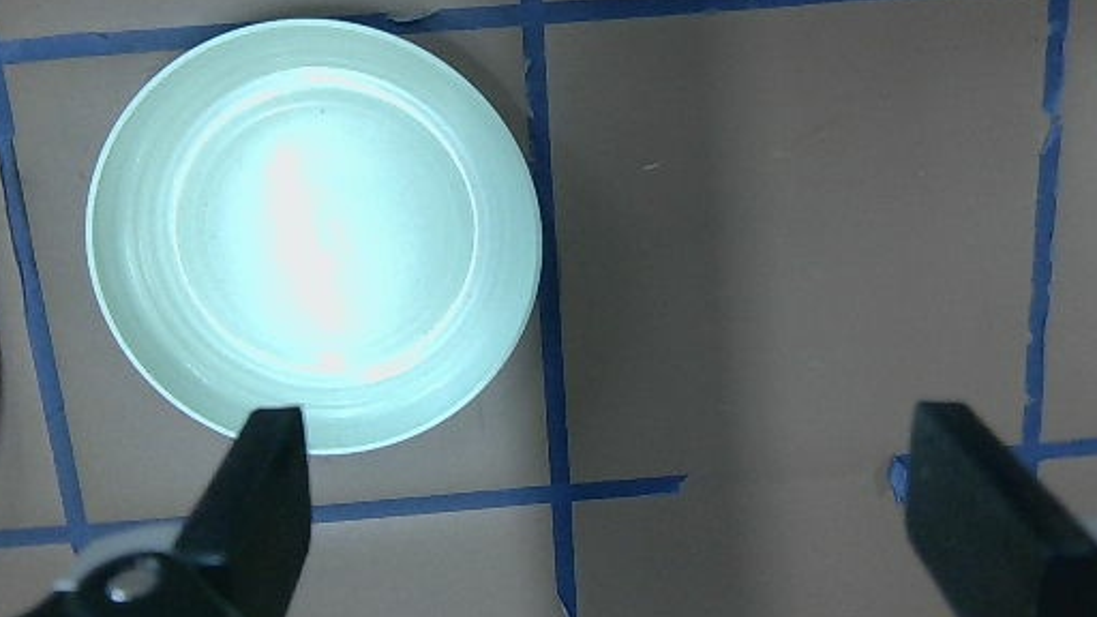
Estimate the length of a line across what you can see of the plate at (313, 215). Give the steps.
Actual size ≈ 19.8 cm
Edge pixels: (90, 187), (537, 280)
Size in pixels = √((537 − 90)² + (280 − 187)²) = 457 px
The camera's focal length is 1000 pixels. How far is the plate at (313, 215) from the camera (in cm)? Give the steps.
Depth = focal length × actual size ÷ size in pixels = 1000 × 19.8 ÷ 457 = 43.3 cm
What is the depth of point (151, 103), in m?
0.43
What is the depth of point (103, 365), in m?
0.47
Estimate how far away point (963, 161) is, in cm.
46.9
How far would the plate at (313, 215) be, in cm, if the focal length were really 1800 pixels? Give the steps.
Depth = focal length × actual size ÷ size in pixels = 1800 × 19.8 ÷ 457 = 78.0 cm
